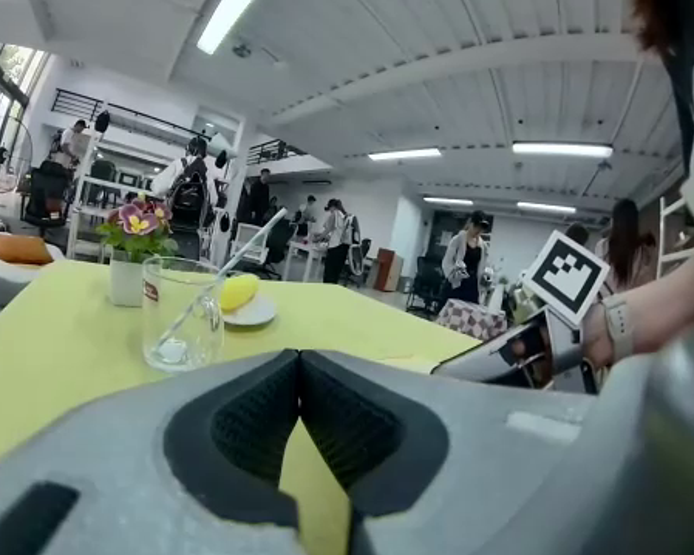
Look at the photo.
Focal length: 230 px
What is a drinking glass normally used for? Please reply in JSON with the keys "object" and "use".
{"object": "drinking glass", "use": "holding beverages for drinking"}
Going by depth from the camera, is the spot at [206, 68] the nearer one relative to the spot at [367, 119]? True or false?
True
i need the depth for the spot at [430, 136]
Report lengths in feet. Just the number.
10.8
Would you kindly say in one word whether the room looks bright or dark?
Bright
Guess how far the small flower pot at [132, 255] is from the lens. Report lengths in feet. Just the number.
0.8
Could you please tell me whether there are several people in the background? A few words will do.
Yes, there are several.
